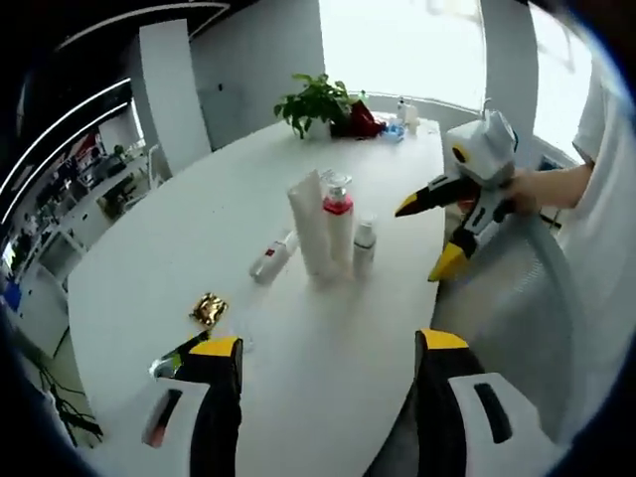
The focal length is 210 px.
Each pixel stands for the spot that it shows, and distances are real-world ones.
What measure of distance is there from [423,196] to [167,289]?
20.27 inches

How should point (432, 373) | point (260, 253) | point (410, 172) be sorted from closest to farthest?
point (432, 373)
point (260, 253)
point (410, 172)

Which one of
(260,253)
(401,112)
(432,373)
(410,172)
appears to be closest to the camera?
(432,373)

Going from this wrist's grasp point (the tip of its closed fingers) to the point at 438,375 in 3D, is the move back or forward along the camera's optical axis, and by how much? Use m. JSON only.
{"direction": "back", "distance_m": 0.062}

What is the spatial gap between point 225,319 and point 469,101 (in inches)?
101.60

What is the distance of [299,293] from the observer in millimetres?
342

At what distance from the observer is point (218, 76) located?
2202mm

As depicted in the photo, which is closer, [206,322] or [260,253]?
[206,322]

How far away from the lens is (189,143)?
87.72 inches

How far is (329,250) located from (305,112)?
0.763 meters

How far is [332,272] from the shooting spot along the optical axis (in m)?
0.370

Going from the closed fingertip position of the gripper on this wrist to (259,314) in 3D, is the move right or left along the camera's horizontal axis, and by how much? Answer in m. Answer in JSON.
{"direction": "left", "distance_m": 0.098}

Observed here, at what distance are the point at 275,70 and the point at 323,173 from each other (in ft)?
7.989

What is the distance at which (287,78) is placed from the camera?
205.3 cm

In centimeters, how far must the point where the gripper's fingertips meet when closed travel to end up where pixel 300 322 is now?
19.8

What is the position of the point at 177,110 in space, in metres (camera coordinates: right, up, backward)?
(-1.850, 1.632, -1.837)

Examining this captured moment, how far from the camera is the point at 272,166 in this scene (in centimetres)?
75.2

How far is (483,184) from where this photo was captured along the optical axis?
0.185 meters

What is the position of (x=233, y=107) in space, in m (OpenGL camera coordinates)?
(-1.355, 1.989, -2.547)

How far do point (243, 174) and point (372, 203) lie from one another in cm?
49.3

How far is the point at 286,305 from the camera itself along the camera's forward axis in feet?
1.071

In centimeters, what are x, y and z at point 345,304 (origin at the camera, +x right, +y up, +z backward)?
(3.7, -10.5, -32.0)

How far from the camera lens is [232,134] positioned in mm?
2893

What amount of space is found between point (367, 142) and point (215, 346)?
38.91 inches

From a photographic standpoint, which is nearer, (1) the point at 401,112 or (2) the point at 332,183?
(2) the point at 332,183

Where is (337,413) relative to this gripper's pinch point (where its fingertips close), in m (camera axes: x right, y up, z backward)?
(0.022, -0.172, -0.072)

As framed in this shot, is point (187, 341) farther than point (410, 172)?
No
